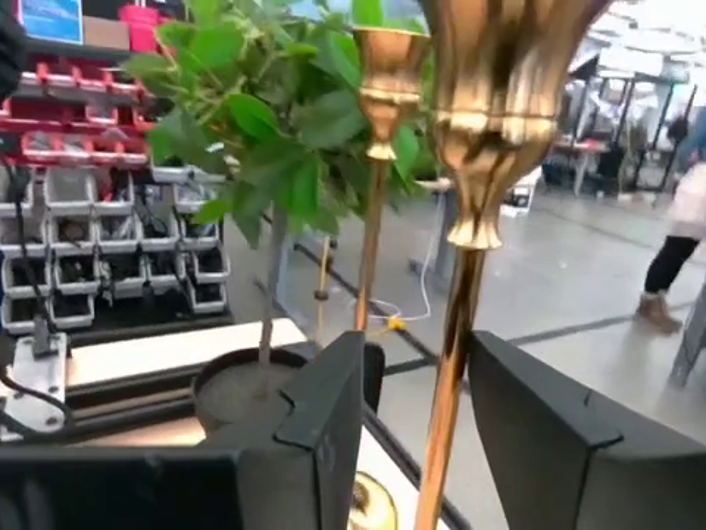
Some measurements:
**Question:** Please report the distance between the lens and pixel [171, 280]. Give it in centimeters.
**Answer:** About 208.5 centimeters.

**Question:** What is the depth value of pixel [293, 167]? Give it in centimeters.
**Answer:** About 28.4 centimeters.

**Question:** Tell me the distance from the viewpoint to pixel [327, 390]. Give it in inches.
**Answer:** About 2.9 inches.

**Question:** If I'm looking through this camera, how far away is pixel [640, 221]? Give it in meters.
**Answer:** About 5.172 meters.

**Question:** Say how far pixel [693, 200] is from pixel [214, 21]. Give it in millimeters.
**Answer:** About 2850 millimeters.

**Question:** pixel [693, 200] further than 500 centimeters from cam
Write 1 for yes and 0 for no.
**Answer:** 0

